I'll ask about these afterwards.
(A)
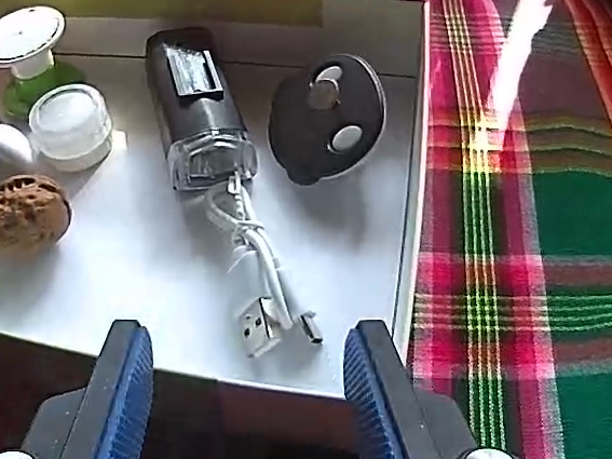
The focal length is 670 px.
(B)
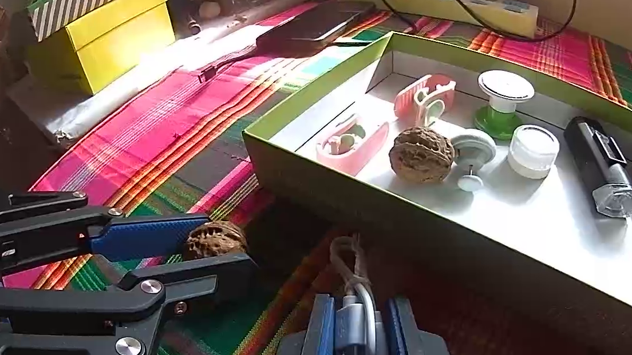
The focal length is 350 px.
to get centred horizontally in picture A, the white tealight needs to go right.
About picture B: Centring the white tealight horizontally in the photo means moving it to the left.
